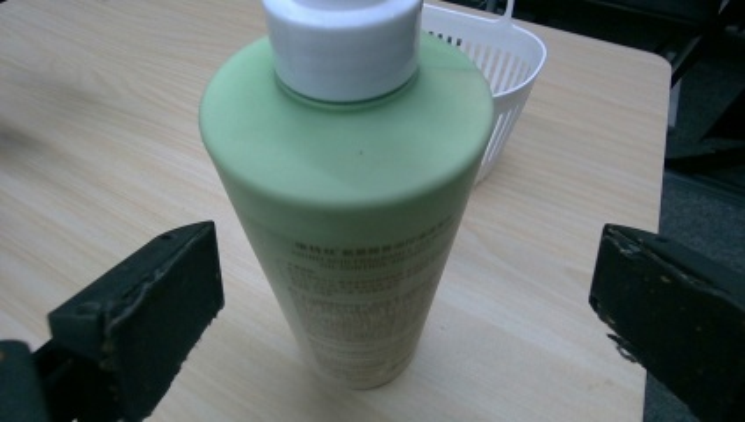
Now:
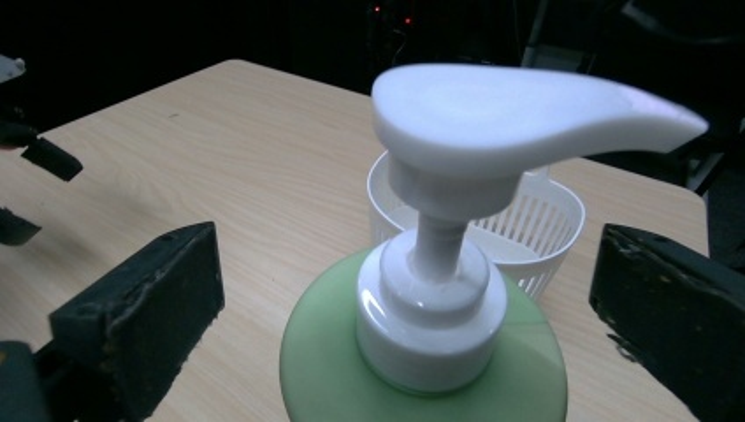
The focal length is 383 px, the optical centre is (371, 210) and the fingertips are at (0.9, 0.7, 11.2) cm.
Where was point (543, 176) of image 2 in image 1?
[506, 23]
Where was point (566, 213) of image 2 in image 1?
[527, 58]
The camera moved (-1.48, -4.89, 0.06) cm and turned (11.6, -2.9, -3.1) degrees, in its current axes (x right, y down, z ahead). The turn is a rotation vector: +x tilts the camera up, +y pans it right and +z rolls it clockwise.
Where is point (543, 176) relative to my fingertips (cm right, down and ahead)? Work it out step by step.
In image 1: (506, 23)
Lens distortion: small
Corrected for the turn = (506, 23) rotated by (-11.6, 2.9, 3.1) degrees = (525, 116)
Parallax in y = 116 − 176 = -60 px
Pixels from centre = 116 − 210 = -94 px
Depth = (focal length × move down − pixels from centre × move ahead) ÷ parallax = (383 × (-4.89) − (-94) × 0.06) ÷ (-60) = (-1872.87 − (-5.64)) ÷ (-60) = -1867.23 ÷ (-60) = 31.1 cm
Right of the camera = (x − centre x) × depth ÷ focal length = (543 − 371) × 31.1 ÷ 383 = 14.0 cm
Down from the camera = (y − centre y) × depth ÷ focal length = (176 − 210) × 31.1 ÷ 383 = -2.8 cm
From the fingertips = (right, down, depth) − fingertips = (14.0, -2.8, 31.1) − (0.9, 0.7, 11.2) = (13.1, -3.5, 19.9) cm
If I closed now, would that point be between the fingertips? no
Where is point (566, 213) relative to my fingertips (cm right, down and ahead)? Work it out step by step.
In image 1: (527, 58)
Lens distortion: small
Corrected for the turn = (527, 58) rotated by (-11.6, 2.9, 3.1) degrees = (547, 149)
Parallax in y = 149 − 213 = -64 px
Pixels from centre = 149 − 210 = -61 px
Depth = (focal length × move down − pixels from centre × move ahead) ÷ parallax = (383 × (-4.89) − (-61) × 0.06) ÷ (-64) = (-1872.87 − (-3.66)) ÷ (-64) = -1869.21 ÷ (-64) = 29.2 cm
Right of the camera = (x − centre x) × depth ÷ focal length = (566 − 371) × 29.2 ÷ 383 = 14.9 cm
Down from the camera = (y − centre y) × depth ÷ focal length = (213 − 210) × 29.2 ÷ 383 = 0.2 cm
From the fingertips = (right, down, depth) − fingertips = (14.9, 0.2, 29.2) − (0.9, 0.7, 11.2) = (14.0, -0.5, 18.0) cm
If I closed now, would that point be between the fingertips? no
